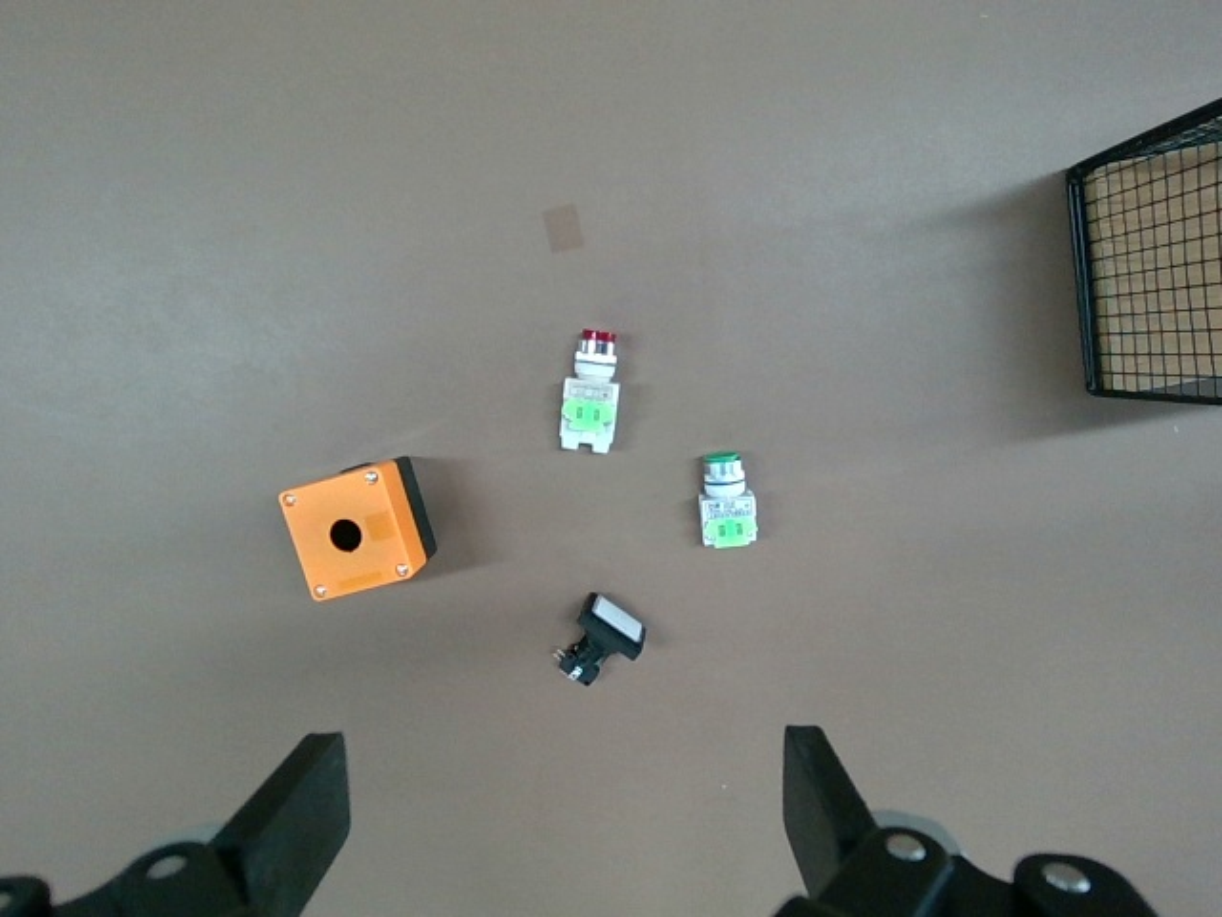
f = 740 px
the orange box seen at x=358, y=524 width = 0.087 m
